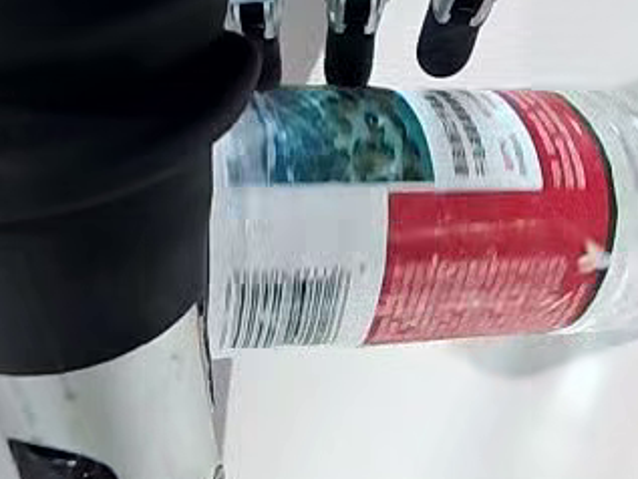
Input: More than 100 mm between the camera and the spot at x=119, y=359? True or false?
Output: false
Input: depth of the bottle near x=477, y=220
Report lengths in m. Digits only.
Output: 0.130
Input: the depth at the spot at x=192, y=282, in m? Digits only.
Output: 0.071
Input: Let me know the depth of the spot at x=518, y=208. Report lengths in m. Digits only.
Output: 0.132
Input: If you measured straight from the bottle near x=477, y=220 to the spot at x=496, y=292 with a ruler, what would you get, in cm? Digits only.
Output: 2.0
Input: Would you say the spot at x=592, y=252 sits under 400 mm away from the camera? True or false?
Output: true
